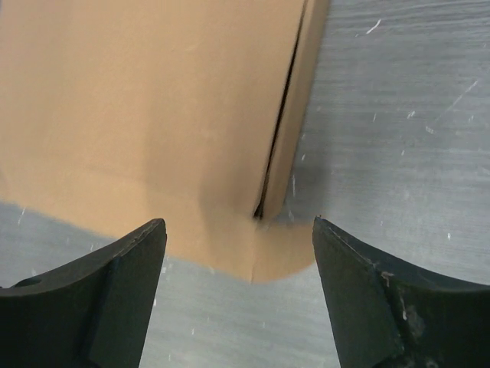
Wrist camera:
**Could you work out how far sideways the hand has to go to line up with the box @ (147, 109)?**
66 millimetres left

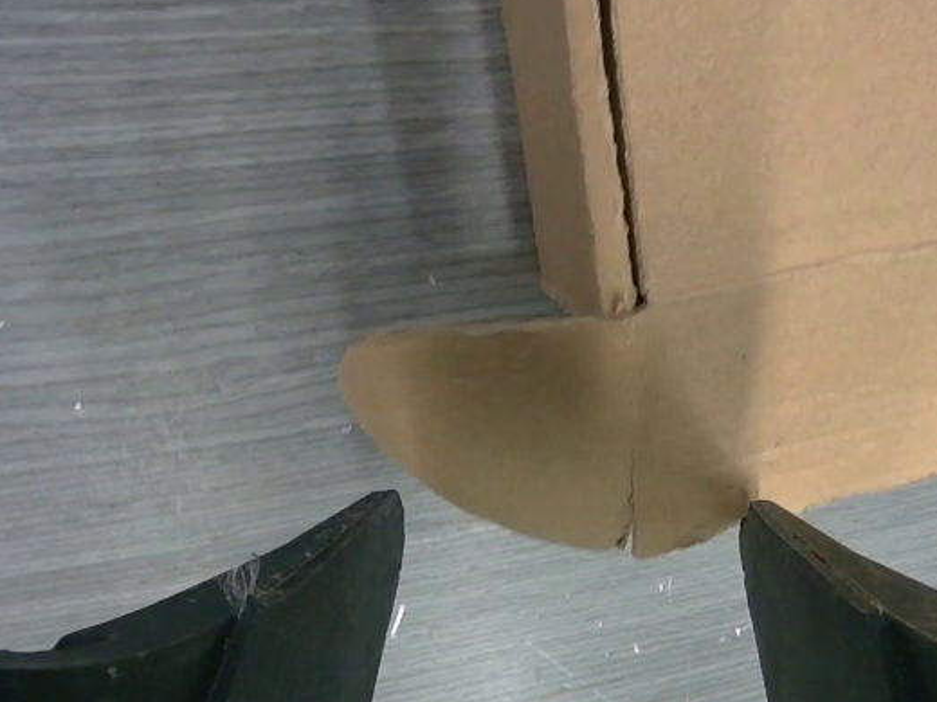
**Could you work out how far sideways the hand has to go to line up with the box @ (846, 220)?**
49 millimetres right

